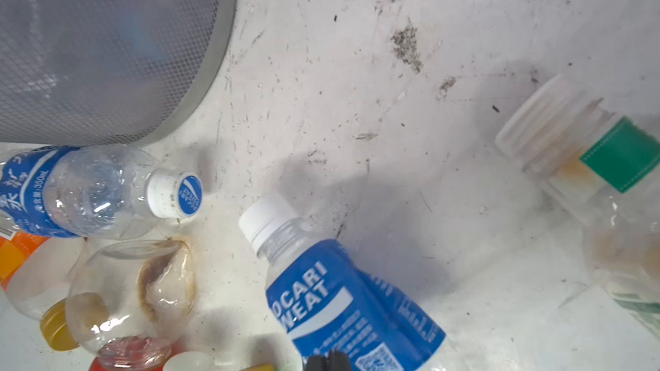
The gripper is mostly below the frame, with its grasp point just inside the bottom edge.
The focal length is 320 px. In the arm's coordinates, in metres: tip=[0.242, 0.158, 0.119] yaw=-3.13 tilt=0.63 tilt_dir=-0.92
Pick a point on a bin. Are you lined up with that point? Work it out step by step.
Bin: pixel (50, 28)
Where the gripper would land if lowered straight down: (364, 314)
Offset right in the image ≈ -0.132 m
Offset up in the image ≈ 0.120 m
Image right, in the arm's axes = (cos(yaw), sin(yaw)) = (cos(-3.13), sin(-3.13)) = (-1.000, -0.012)
Image up, in the arm's axes = (-sin(yaw), cos(yaw)) = (0.012, -1.000)
Move = offset right × image right + offset up × image up = -0.132 × (-1.000, -0.012) + 0.120 × (0.012, -1.000) = (0.133, -0.118) m
Target = tip + move = (0.242, 0.158) + (0.133, -0.118) = (0.375, 0.040) m
Length of the move = √(0.133² + (-0.118)²) = 0.178 m
Lined up (within 0.02 m)? 0.178 ≥ 0.02, so no
